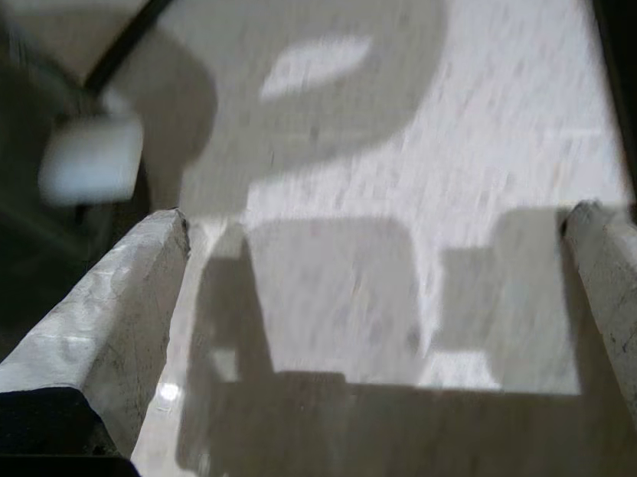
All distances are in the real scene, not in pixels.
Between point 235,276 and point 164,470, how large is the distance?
5.2cm

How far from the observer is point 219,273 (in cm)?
14.1

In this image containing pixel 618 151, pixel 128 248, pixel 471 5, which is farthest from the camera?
pixel 471 5

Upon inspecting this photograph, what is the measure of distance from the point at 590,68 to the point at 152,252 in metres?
0.13

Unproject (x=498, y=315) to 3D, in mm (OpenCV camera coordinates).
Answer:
(44, 19, 121)

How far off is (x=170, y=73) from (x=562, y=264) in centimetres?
14.4

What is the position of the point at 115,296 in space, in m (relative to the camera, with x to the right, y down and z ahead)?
(-0.036, 0.010, 0.088)

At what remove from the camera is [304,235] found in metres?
0.14

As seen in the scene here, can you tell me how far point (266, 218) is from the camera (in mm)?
146

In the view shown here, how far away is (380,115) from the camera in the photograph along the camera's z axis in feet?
0.51

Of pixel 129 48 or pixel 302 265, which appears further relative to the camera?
pixel 129 48

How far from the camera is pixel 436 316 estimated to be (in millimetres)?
124

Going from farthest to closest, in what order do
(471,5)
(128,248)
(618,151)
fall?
(471,5) → (618,151) → (128,248)

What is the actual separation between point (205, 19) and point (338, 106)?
7.0cm

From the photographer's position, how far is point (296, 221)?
0.14m

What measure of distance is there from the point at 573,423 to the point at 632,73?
9.9 centimetres

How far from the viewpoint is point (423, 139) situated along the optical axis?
147mm

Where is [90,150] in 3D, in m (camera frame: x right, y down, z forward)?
(-0.048, -0.019, 0.106)

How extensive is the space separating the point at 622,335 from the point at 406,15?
125 mm

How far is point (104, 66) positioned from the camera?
18.4 cm

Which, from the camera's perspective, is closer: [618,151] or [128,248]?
[128,248]

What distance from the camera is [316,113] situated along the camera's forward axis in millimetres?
159

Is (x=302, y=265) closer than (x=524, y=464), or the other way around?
(x=524, y=464)
